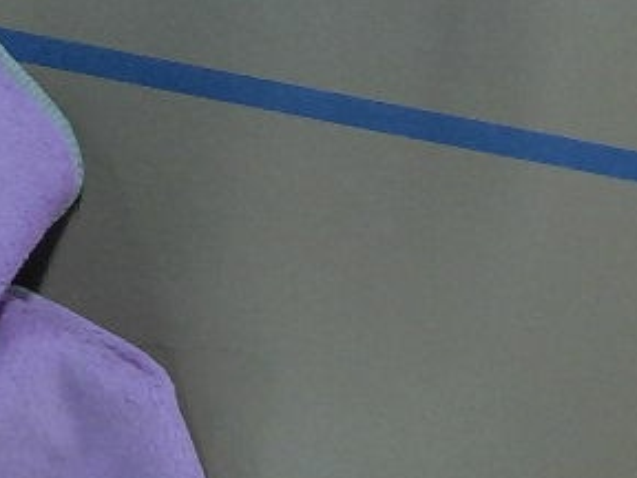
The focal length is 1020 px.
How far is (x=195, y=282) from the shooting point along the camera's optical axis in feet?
1.166

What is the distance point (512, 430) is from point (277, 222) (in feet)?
0.357

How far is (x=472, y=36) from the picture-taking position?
0.363m

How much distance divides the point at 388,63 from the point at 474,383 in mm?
114

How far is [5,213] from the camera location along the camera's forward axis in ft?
1.045

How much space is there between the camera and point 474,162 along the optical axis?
0.362 m

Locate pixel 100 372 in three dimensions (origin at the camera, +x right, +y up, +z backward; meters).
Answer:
(-0.069, -0.043, -0.320)

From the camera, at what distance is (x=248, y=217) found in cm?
35.7

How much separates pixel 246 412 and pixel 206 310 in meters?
0.039

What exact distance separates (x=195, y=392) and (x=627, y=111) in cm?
17.6

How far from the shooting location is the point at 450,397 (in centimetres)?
36.1

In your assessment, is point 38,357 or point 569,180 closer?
point 38,357

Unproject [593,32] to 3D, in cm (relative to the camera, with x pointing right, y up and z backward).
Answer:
(9.2, 6.9, -36.6)

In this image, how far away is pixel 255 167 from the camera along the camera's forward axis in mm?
357

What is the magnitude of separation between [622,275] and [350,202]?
0.096m

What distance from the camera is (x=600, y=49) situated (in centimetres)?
36.6

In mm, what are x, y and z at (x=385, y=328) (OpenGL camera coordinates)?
(23, -31, -359)

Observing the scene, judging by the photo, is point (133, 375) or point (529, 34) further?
point (529, 34)

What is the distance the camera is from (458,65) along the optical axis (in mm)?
362

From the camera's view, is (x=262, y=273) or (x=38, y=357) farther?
(x=262, y=273)
